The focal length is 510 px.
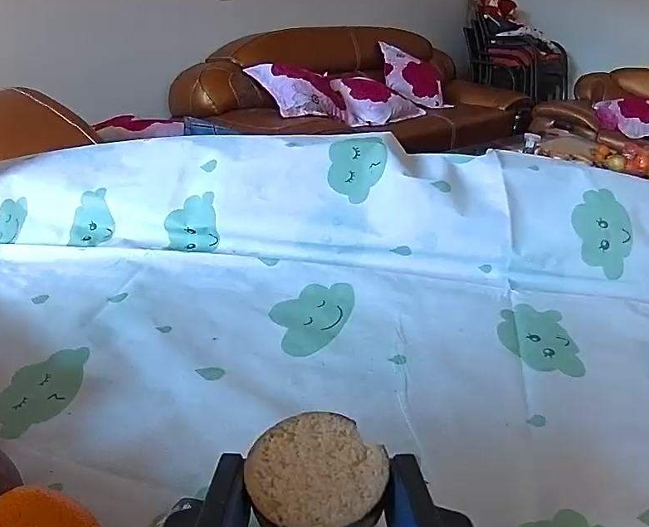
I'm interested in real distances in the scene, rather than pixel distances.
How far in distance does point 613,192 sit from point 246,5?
2768 mm

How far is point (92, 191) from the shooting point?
387 mm

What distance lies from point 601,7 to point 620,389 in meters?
4.220

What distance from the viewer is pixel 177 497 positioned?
0.173 meters

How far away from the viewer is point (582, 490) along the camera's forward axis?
168mm

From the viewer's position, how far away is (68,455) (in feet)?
0.615

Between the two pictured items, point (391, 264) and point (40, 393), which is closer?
point (40, 393)

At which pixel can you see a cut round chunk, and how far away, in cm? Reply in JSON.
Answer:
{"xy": [315, 485], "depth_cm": 10.3}

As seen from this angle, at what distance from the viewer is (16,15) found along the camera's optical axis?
1785 mm

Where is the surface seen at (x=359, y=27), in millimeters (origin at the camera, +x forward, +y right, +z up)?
(3004, 226, 1511)

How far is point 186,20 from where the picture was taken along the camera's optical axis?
7.885 feet

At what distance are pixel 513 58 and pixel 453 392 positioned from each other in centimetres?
383.5

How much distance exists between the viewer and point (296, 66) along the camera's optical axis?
258.8 cm

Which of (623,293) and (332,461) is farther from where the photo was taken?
(623,293)

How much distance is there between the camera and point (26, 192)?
0.398m

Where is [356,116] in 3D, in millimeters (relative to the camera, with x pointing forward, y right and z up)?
(2384, 154, 710)

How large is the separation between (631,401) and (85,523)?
241mm

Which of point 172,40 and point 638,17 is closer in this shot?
point 172,40

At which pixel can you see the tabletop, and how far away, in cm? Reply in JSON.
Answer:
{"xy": [390, 280], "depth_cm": 31.5}
